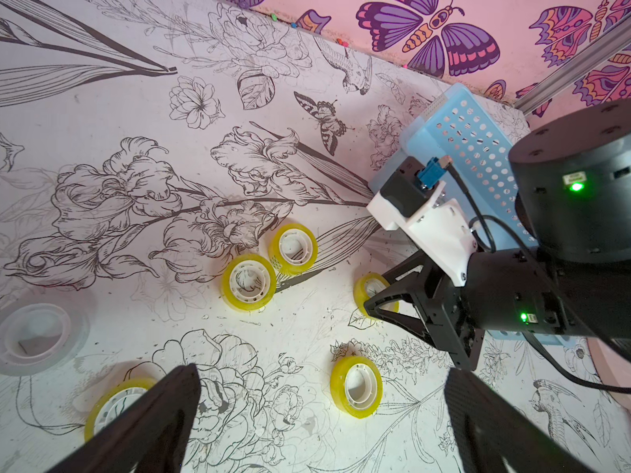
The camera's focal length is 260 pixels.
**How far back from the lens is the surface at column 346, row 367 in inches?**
Around 9.9 inches.

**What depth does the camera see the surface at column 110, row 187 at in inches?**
Around 9.2 inches.

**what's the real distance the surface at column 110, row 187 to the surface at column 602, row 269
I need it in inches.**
Around 13.6 inches.

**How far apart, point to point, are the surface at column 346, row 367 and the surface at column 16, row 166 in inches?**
Around 12.4 inches.

